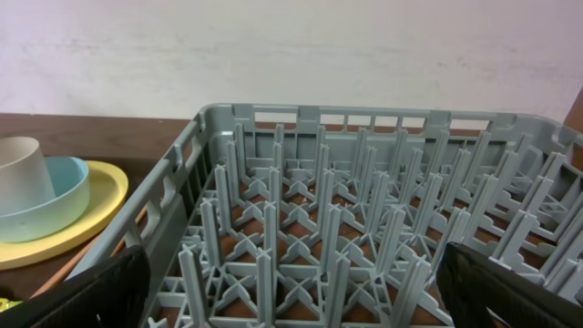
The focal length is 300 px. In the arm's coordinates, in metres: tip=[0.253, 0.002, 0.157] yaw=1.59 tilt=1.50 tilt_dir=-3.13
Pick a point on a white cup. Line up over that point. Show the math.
White cup: at (27, 191)
Spot straight below the gripper: below the picture
Gap right in the picture ≈ -0.271 m
Gap up in the picture ≈ 0.183 m
Picture right, in the arm's axes = (cos(yaw), sin(yaw)) = (cos(1.59), sin(1.59)) = (-0.019, 1.000)
Picture up, in the arm's axes = (-sin(yaw), cos(yaw)) = (-1.000, -0.019)
Move = gap right * picture right + gap up * picture up = -0.271 * (-0.019, 1.000) + 0.183 * (-1.000, -0.019) = (-0.178, -0.274) m
Goal = tip + move = (0.253, 0.002) + (-0.178, -0.274) = (0.075, -0.272) m
Distance to move = sqrt((-0.178)^2 + (-0.274)^2) = 0.327 m
Lined up to begin with (within 0.02 m)? 0.327 >= 0.02, so no
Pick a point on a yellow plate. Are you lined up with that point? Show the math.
Yellow plate: at (21, 254)
Spot straight below the gripper: below the picture
Gap right in the picture ≈ -0.264 m
Gap up in the picture ≈ 0.142 m
Picture right, in the arm's axes = (cos(yaw), sin(yaw)) = (cos(1.59), sin(1.59)) = (-0.019, 1.000)
Picture up, in the arm's axes = (-sin(yaw), cos(yaw)) = (-1.000, -0.019)
Move = gap right * picture right + gap up * picture up = -0.264 * (-0.019, 1.000) + 0.142 * (-1.000, -0.019) = (-0.137, -0.267) m
Goal = tip + move = (0.253, 0.002) + (-0.137, -0.267) = (0.116, -0.265) m
Distance to move = sqrt((-0.137)^2 + (-0.267)^2) = 0.300 m
Lined up (within 0.02 m)? 0.300 >= 0.02, so no
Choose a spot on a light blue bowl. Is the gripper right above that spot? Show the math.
Light blue bowl: at (31, 223)
Spot straight below the gripper: below the picture
Gap right in the picture ≈ -0.266 m
Gap up in the picture ≈ 0.167 m
Picture right, in the arm's axes = (cos(yaw), sin(yaw)) = (cos(1.59), sin(1.59)) = (-0.019, 1.000)
Picture up, in the arm's axes = (-sin(yaw), cos(yaw)) = (-1.000, -0.019)
Move = gap right * picture right + gap up * picture up = -0.266 * (-0.019, 1.000) + 0.167 * (-1.000, -0.019) = (-0.162, -0.269) m
Goal = tip + move = (0.253, 0.002) + (-0.162, -0.269) = (0.091, -0.267) m
Distance to move = sqrt((-0.162)^2 + (-0.269)^2) = 0.314 m
Lined up (within 0.02 m)? 0.314 >= 0.02, so no
